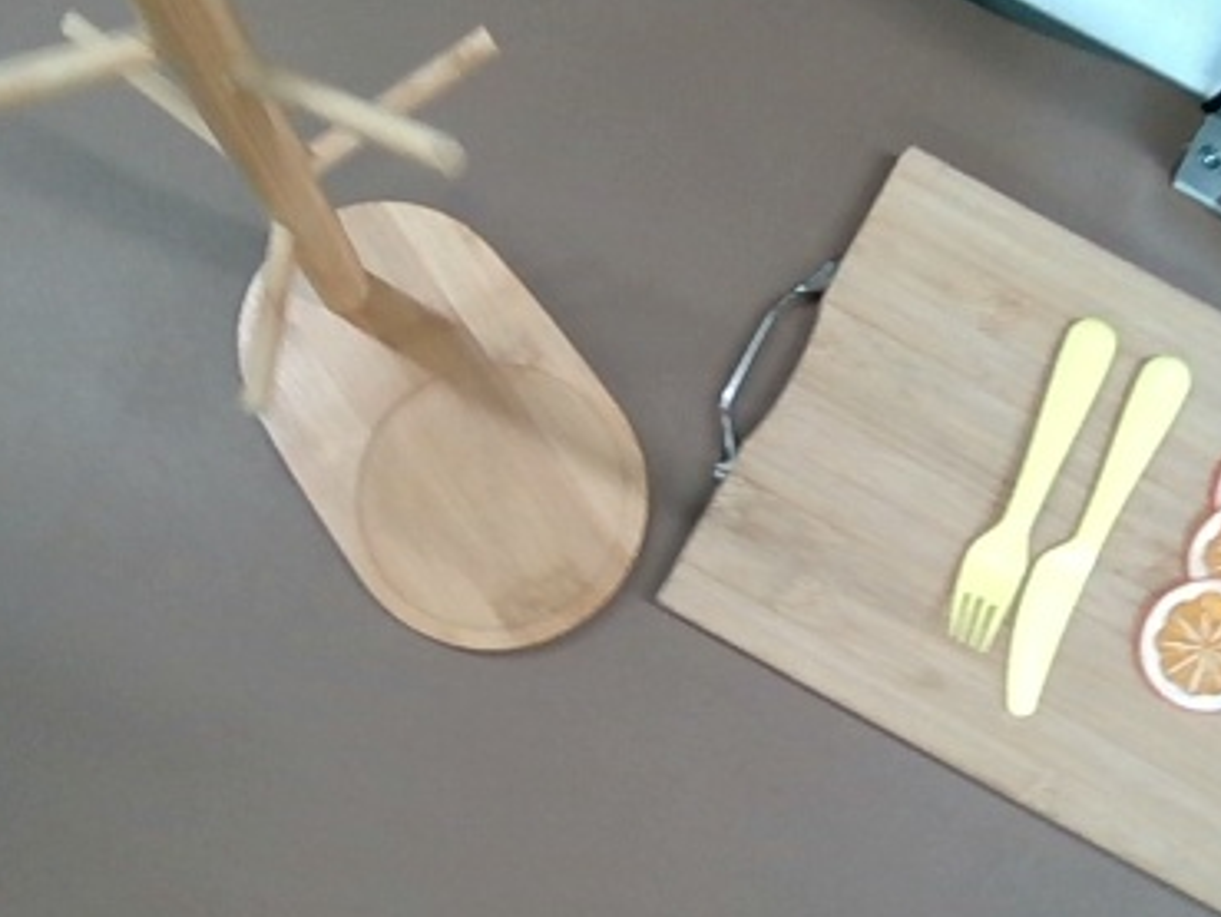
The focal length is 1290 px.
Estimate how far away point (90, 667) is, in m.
0.570
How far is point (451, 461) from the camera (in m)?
0.572
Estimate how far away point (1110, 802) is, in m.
0.553
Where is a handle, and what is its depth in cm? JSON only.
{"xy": [1090, 345], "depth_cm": 56.5}
